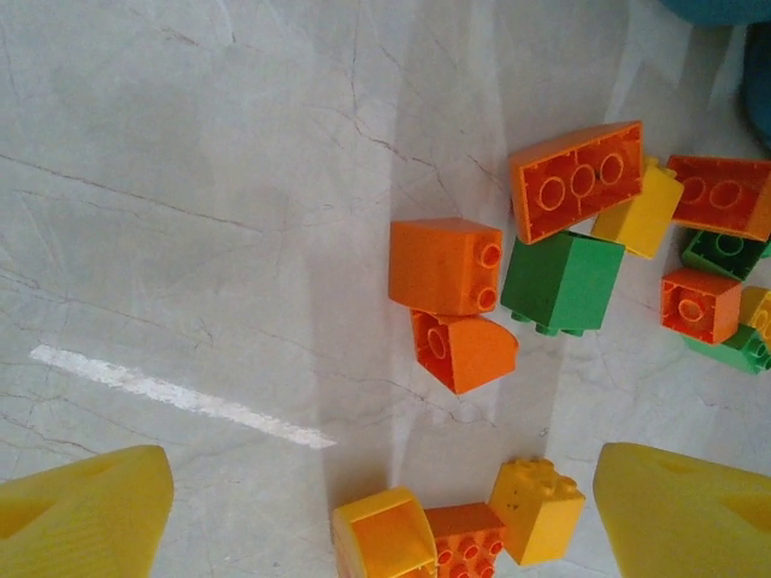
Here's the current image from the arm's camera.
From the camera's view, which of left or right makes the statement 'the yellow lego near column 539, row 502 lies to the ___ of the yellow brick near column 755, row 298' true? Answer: left
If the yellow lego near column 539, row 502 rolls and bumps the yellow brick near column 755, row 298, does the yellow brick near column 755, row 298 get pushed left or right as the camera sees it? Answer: right
